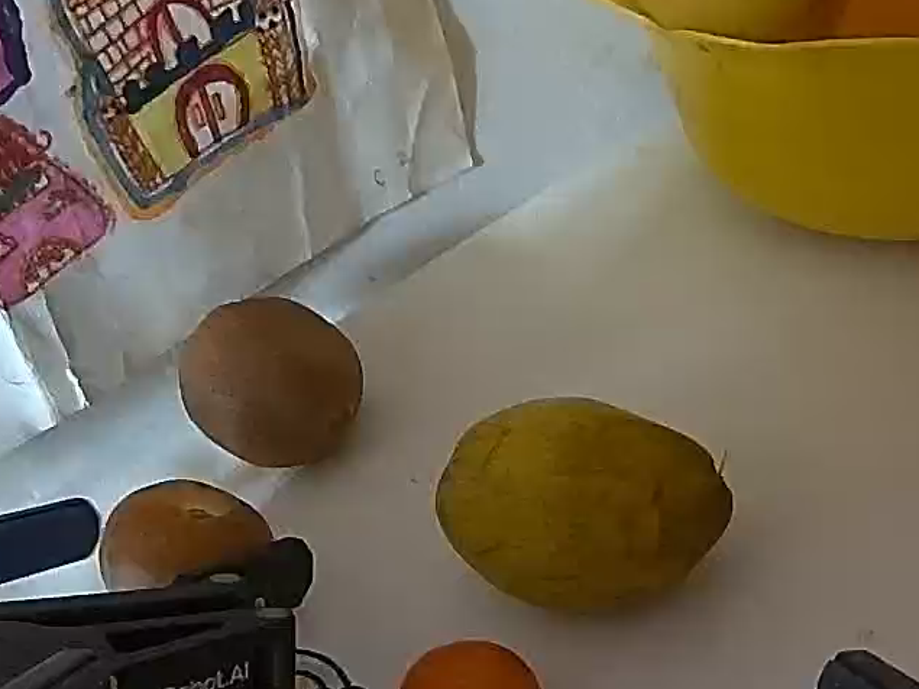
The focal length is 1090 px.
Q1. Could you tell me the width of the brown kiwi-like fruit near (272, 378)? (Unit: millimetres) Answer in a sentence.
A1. To fit around the brown kiwi-like fruit near (272, 378), the fingers should spread 61 millimetres.

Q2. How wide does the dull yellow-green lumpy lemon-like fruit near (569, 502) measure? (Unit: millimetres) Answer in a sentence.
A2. The breadth of the dull yellow-green lumpy lemon-like fruit near (569, 502) is about 67 millimetres.

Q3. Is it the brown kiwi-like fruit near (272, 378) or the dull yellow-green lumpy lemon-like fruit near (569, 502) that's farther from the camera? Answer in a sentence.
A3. Checking the brown kiwi-like fruit near (272, 378) against the dull yellow-green lumpy lemon-like fruit near (569, 502), the farther from the camera turns out to be the brown kiwi-like fruit.

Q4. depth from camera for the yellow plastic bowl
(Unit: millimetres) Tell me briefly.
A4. The depth of the yellow plastic bowl is 305 millimetres.

